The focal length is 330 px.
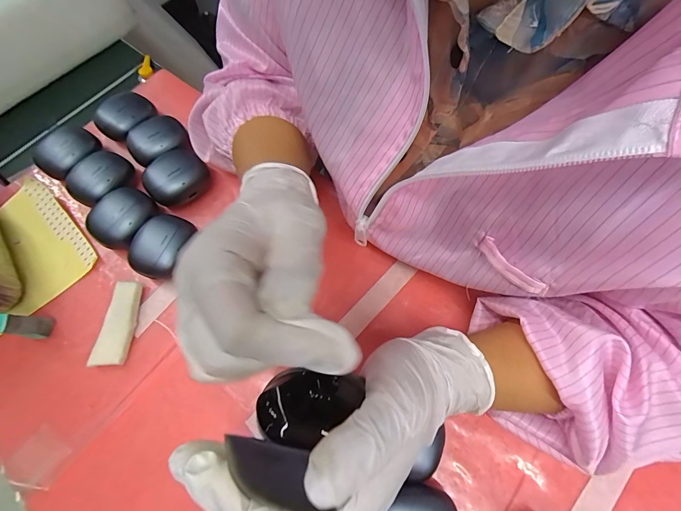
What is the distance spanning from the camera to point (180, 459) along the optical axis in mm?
154

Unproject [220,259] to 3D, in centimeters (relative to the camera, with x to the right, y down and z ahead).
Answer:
(-4.9, 0.1, 13.9)

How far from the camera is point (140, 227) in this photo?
0.977ft

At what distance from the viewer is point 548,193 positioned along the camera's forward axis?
6.52 inches

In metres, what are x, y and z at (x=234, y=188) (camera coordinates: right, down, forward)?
(-0.106, -0.068, 0.338)

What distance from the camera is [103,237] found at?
30.5 centimetres

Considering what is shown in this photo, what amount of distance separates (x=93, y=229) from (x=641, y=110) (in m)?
0.380

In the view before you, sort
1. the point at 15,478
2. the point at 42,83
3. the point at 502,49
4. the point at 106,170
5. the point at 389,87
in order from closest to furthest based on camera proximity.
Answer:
the point at 502,49 → the point at 389,87 → the point at 15,478 → the point at 106,170 → the point at 42,83

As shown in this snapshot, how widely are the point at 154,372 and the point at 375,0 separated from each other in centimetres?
30.6

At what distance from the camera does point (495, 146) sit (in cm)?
14.7

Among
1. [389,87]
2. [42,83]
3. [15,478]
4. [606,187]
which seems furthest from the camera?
[42,83]

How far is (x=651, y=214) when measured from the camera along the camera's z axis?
133 millimetres

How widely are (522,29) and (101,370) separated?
35.8 cm

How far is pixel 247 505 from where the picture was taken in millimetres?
139

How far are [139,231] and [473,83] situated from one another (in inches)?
11.20

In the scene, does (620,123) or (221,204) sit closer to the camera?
(620,123)

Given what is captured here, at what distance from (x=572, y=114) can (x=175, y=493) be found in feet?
1.079

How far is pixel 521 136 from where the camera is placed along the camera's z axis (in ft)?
0.465

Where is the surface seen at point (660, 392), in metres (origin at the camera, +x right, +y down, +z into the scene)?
(0.175, 0.075, 0.179)

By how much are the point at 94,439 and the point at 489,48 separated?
370 millimetres

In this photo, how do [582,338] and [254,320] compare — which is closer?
[254,320]

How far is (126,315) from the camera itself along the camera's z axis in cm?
28.5

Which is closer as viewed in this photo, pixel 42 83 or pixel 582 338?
pixel 582 338
